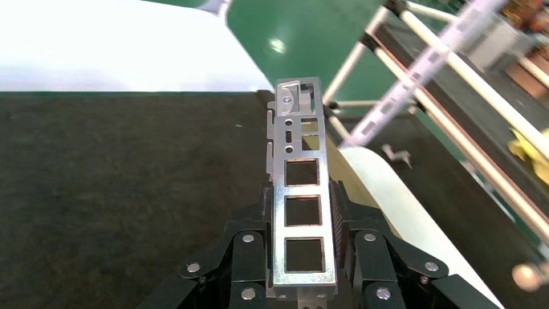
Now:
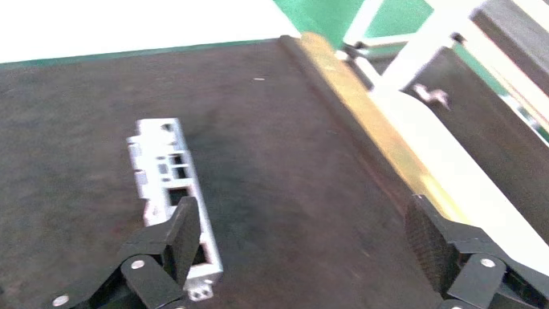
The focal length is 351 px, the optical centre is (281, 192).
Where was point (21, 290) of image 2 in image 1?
[3, 293]
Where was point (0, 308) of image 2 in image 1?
out of view
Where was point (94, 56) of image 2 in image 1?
[93, 94]
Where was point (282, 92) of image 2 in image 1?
[258, 139]
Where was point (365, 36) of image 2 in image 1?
[339, 98]
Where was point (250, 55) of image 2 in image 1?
[232, 105]
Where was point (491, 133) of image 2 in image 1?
[451, 194]
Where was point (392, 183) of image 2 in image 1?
hidden
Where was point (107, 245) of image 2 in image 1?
[88, 259]
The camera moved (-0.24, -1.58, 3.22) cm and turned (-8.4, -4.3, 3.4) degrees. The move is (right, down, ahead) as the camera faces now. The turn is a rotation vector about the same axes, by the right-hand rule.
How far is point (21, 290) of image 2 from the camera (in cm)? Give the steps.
Match in image 1: (3, 293)
Lens distortion: small
Corrected for the turn = (3, 293) rotated by (8.4, 4.3, -3.4) degrees = (56, 249)
Shift in y = 249 - 290 = -41 px
Pixels from centre = 249 - 192 = 57 px
Depth = (focal length · move down - pixels from centre · move ahead) / shift = (351 · (-1.58) - 57 · 3.22) / (-41) = (-554.58 - 183.54) / (-41) = -738.12 / (-41) = 18.0 cm
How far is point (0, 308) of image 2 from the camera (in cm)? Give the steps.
Match in image 1: out of view, so can't triangulate
Depth by eye ≈ 17.7 cm
